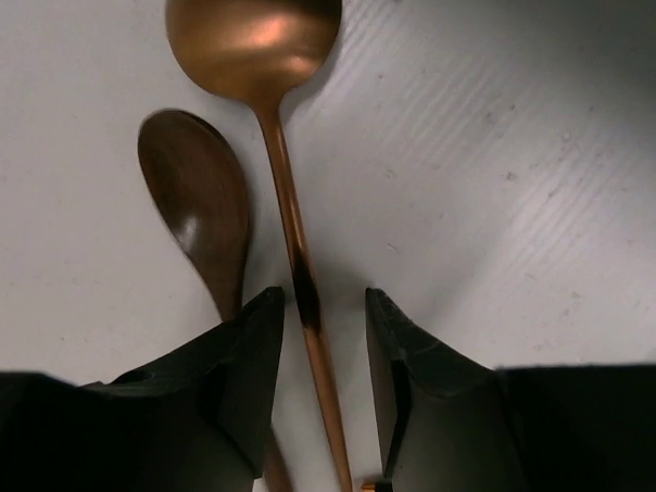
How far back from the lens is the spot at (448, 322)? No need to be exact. Maybe 15 cm.
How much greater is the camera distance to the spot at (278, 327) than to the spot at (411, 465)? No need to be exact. 8 cm farther.
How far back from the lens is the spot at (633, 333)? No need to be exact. Close to 15 cm.
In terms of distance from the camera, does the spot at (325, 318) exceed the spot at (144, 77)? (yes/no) yes
